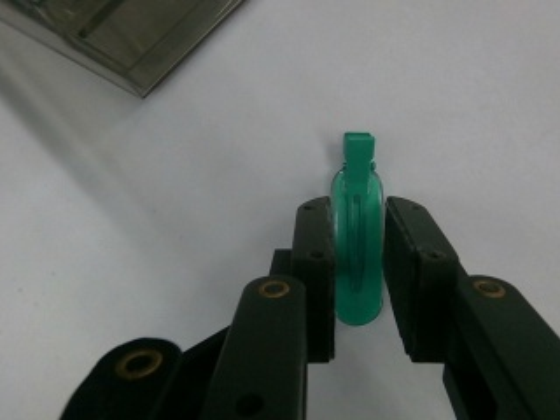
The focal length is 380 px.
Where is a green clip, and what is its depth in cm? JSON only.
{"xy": [356, 184], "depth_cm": 8.9}
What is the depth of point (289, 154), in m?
0.113
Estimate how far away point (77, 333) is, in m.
0.117
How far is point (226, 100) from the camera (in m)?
0.113
